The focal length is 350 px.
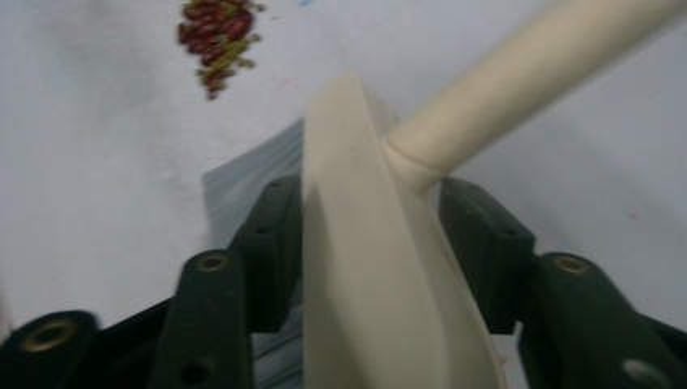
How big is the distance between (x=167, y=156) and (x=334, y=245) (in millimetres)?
142

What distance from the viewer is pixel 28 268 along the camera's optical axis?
7.18 inches

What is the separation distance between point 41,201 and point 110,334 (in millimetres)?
186

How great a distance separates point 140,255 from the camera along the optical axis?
17.4 centimetres

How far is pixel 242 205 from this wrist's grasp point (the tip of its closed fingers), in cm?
8.5

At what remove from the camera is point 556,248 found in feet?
0.473

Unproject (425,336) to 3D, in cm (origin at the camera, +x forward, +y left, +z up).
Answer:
(6.9, -1.6, -2.8)

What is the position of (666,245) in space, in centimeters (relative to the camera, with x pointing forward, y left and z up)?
(13.8, -12.8, -2.0)

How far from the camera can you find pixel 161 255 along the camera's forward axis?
173mm

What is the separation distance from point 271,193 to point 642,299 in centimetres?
14.5

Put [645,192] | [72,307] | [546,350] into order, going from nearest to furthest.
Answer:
[546,350] < [645,192] < [72,307]

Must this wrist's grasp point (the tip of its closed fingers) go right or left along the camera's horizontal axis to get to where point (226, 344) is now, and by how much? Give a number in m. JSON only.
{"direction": "left", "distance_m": 0.026}

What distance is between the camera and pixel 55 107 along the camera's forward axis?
0.714 ft

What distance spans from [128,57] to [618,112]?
0.895ft

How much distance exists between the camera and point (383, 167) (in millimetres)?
98

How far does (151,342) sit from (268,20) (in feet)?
0.650

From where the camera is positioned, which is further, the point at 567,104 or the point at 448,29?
the point at 448,29

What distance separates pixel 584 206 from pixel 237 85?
7.19 inches

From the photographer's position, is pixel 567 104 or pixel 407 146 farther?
pixel 567 104

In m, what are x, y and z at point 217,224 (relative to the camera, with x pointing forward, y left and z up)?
(0.173, 0.061, -0.015)

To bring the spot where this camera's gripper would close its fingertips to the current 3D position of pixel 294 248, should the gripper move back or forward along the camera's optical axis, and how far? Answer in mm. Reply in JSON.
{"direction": "back", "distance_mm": 23}

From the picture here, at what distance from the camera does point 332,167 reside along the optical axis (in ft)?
0.371

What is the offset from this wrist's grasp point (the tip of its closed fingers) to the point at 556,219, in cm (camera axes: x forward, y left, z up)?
(3.6, -8.1, -0.4)

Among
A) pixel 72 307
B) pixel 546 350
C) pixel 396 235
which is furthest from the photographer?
pixel 72 307

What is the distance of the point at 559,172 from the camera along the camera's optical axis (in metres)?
0.154

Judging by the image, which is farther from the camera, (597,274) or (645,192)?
(645,192)

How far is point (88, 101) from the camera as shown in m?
0.215
